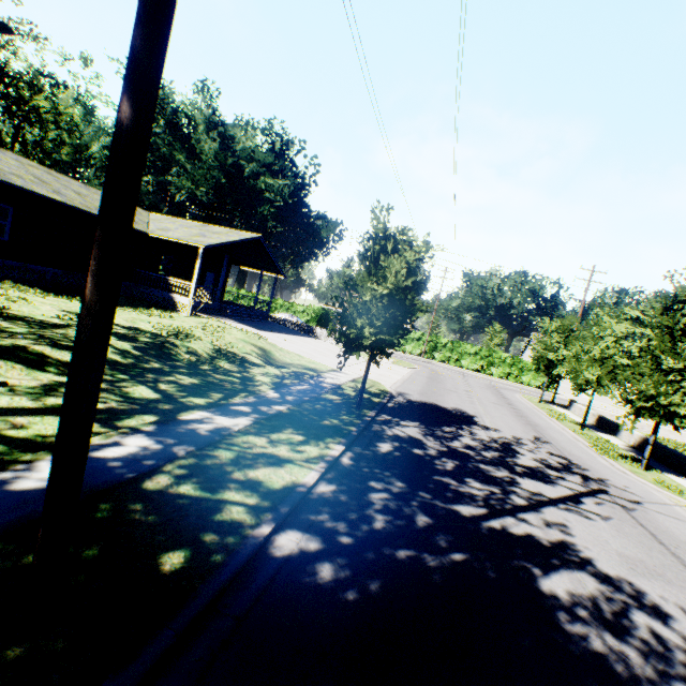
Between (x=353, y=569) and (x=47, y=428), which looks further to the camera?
(x=47, y=428)

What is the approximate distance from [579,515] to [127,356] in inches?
487

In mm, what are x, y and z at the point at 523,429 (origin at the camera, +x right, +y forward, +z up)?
(8285, 15734, -3958)

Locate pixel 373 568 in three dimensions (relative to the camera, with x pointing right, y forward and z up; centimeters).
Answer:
(39, 440, -290)

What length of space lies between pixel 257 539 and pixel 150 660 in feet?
5.41

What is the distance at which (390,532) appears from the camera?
528 cm

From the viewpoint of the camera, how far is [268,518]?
4699 millimetres

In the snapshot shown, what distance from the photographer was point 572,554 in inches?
234

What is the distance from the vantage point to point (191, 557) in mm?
3711

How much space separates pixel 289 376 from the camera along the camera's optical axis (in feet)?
47.1

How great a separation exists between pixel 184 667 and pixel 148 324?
44.4ft

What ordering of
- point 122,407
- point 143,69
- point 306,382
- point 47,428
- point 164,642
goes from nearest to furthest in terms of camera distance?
point 143,69
point 164,642
point 47,428
point 122,407
point 306,382

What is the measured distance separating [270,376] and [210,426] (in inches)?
246

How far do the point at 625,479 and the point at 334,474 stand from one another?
10.9 metres

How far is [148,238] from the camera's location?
23.2m

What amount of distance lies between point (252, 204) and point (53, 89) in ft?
112

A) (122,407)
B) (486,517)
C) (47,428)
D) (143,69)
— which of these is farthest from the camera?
(122,407)

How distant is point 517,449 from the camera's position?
38.8 feet

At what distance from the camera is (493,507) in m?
6.98

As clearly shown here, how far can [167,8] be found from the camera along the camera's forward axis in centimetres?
243

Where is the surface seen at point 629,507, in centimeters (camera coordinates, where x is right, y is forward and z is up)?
(747, 894, -429)

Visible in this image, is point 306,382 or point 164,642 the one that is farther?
point 306,382

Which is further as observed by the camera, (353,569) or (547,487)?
(547,487)
